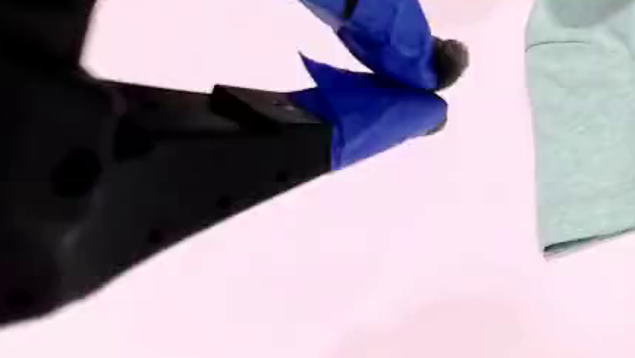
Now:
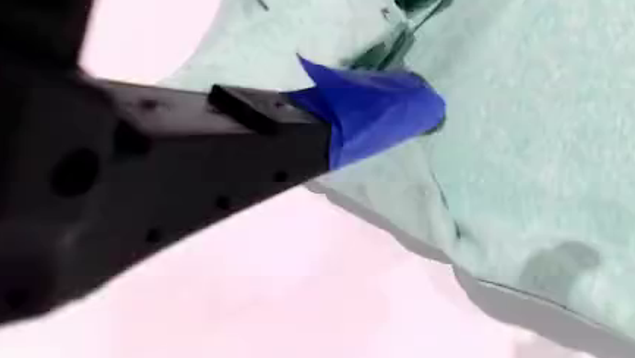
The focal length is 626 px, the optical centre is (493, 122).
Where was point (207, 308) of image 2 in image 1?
[514, 330]
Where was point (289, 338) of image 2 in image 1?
out of view
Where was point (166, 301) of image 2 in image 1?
[462, 314]
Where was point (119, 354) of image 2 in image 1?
out of view
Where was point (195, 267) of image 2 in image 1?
[490, 279]
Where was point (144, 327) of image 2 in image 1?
[441, 342]
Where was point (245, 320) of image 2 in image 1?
[565, 351]
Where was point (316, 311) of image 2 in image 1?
out of view
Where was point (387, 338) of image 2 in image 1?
out of view
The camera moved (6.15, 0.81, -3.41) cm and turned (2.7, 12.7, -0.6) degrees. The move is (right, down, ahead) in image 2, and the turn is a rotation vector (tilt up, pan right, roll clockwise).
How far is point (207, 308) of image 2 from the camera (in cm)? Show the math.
In image 1: (514, 330)
Lens distortion: too large to triangulate
Estimated depth ≈ 22.1 cm
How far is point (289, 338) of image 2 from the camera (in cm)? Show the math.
In image 1: out of view, so can't triangulate
Estimated depth ≈ 20.0 cm
